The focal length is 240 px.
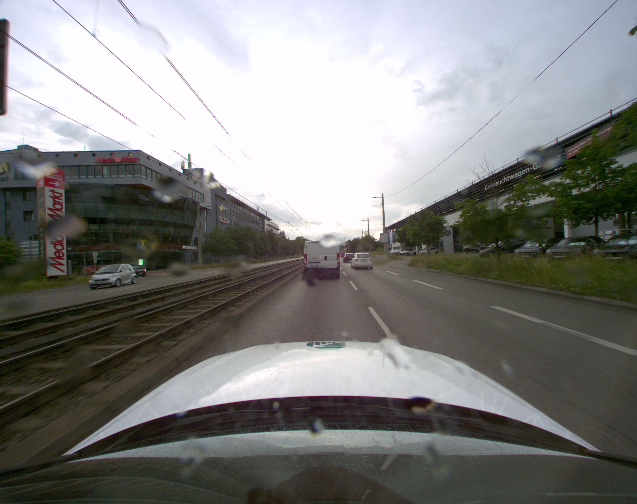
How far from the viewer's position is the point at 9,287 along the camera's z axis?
16174 millimetres

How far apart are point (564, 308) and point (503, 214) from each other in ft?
23.6

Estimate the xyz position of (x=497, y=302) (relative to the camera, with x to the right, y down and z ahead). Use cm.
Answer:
(500, 147, 684)

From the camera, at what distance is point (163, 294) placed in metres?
10.6

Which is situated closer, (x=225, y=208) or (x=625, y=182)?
(x=625, y=182)

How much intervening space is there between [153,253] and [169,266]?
4462mm

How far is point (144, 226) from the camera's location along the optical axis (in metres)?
46.0

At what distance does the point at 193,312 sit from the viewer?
21.8 feet

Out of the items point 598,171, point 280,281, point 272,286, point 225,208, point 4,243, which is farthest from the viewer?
point 225,208

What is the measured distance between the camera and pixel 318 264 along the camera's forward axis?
41.6 ft

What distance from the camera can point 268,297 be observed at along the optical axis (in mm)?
8099

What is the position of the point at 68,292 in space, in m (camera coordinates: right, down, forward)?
(-14.72, 2.40, 13.80)

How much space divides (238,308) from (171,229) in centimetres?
5379

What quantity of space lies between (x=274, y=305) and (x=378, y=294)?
371 cm

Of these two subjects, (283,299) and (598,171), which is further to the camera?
(598,171)

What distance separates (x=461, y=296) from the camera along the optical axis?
25.6 ft

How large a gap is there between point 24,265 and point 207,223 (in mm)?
44469

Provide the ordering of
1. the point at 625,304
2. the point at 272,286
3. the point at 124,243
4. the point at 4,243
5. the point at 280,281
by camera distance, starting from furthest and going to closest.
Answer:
1. the point at 124,243
2. the point at 4,243
3. the point at 280,281
4. the point at 272,286
5. the point at 625,304

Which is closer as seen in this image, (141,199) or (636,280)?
(636,280)

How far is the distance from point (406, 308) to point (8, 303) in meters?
16.4

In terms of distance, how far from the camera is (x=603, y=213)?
18.1 metres

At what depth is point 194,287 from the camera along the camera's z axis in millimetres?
12321

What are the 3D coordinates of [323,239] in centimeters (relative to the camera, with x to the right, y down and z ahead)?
(0, -57, 1257)
